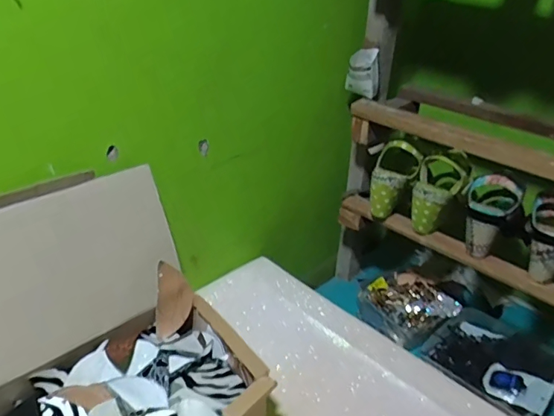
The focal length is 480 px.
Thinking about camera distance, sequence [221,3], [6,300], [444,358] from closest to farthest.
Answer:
1. [6,300]
2. [221,3]
3. [444,358]

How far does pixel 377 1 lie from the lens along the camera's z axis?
844mm

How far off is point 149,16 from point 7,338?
421 millimetres

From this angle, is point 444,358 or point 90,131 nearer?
point 90,131

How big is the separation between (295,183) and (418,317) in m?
0.351

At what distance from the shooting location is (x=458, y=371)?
80.6 centimetres

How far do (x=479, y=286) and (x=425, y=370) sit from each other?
16.57 inches

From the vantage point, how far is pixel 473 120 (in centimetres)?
87.3

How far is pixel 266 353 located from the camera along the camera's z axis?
75.5 cm

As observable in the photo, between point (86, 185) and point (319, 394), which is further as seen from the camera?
point (319, 394)

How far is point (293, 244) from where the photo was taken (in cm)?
103.4

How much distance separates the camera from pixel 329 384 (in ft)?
2.276

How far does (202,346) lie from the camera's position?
672 mm

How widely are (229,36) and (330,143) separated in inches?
12.92

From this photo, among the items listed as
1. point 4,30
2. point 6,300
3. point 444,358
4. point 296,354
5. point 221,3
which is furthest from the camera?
point 444,358

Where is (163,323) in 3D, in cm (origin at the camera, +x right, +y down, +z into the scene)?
(-15.8, 16.0, 67.0)

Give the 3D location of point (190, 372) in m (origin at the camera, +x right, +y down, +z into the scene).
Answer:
(-0.114, 0.215, 0.629)

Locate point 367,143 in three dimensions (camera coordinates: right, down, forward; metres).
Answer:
(0.165, -0.118, 0.878)

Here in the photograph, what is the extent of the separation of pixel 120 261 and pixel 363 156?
1.687ft

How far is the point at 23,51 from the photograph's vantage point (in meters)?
0.504

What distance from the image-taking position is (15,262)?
1.865 feet

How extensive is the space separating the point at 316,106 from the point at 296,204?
0.705 ft
